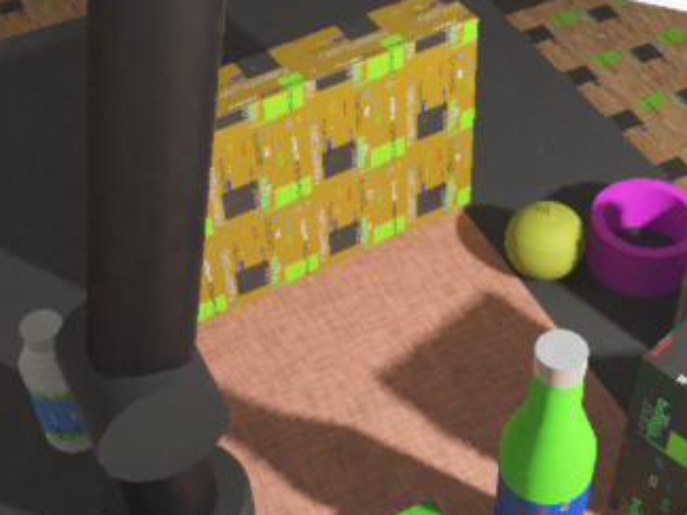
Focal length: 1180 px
From where the picture was taken, pixel (251, 376) is about 95.9 cm away.
The camera is separated from pixel (353, 249) by 104.2 cm.
The depth of pixel (280, 153) is 92.5 cm.
Pixel (174, 456) appears at a camera distance of 73.3 cm.
